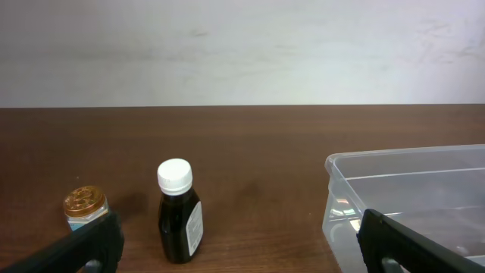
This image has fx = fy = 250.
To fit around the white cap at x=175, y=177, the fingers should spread 28 mm.
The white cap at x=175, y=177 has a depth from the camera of 211 mm.
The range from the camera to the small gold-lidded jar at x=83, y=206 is 255 mm.
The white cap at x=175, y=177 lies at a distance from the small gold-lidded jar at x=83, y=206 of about 124 mm.
